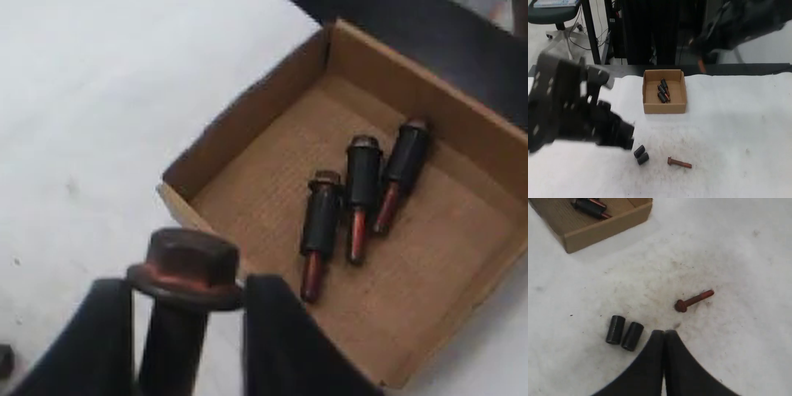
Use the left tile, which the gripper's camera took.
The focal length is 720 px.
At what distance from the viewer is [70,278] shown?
1.346 feet

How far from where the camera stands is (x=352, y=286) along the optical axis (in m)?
0.407

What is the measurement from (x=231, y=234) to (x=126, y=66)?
14.0 cm

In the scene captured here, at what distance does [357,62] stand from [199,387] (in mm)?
205

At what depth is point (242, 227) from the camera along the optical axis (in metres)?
0.421

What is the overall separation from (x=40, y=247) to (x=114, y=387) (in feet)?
1.134

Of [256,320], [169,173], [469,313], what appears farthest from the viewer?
[169,173]

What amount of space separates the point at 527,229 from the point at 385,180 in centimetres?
7.6

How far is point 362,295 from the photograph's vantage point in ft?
1.326

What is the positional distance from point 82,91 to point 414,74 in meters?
0.209

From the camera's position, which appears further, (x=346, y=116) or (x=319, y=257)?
(x=346, y=116)

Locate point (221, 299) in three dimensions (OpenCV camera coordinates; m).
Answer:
(-0.007, 0.016, 0.117)

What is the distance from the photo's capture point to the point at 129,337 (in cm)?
10.3

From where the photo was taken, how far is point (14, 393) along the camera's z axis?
3.21 inches

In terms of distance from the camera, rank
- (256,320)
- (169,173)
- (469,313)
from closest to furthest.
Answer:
(256,320) → (469,313) → (169,173)

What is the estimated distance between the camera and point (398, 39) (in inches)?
18.72

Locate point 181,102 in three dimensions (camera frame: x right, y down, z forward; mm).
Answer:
(-53, -61, 457)

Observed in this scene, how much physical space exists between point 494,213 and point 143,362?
1.102ft

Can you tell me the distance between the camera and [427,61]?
46.8 centimetres

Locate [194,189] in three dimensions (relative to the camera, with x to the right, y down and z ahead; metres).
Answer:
(-0.041, -0.005, 0.428)

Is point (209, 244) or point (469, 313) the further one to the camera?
point (469, 313)

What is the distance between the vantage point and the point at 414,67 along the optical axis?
0.414 metres

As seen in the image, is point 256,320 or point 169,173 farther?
point 169,173
